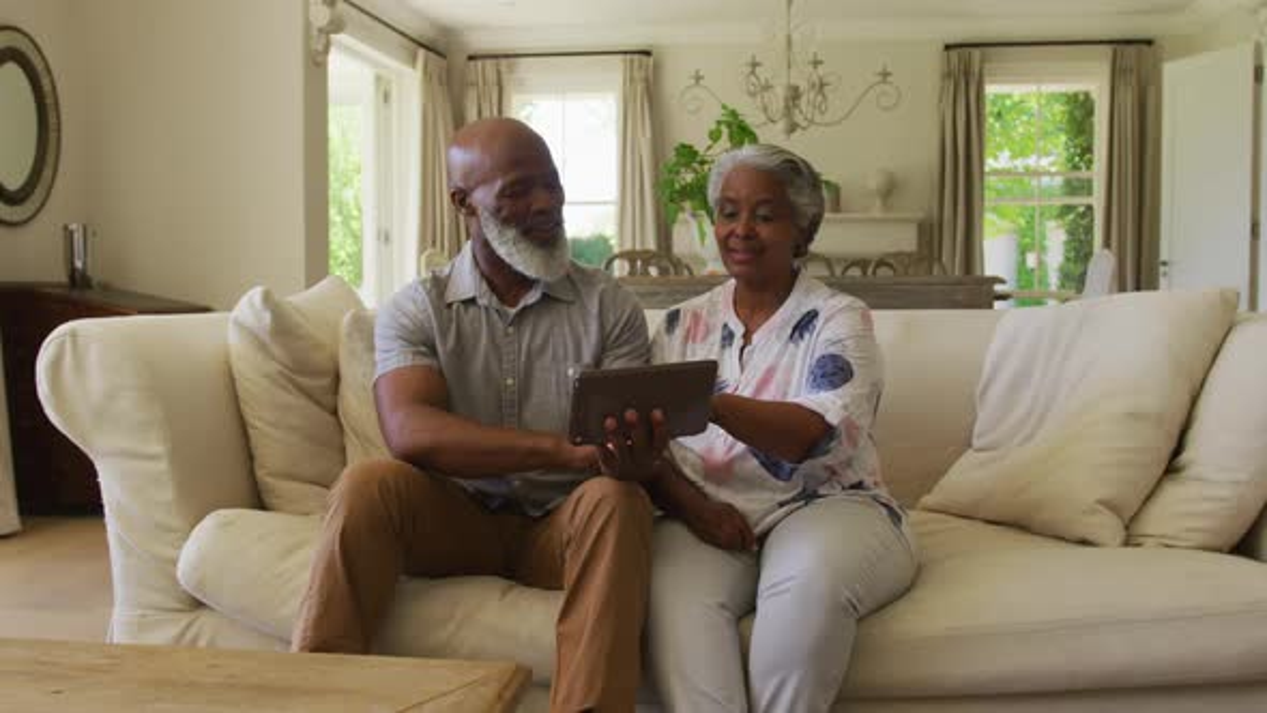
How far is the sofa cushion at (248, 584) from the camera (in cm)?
196.5
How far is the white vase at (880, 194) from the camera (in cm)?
873.4
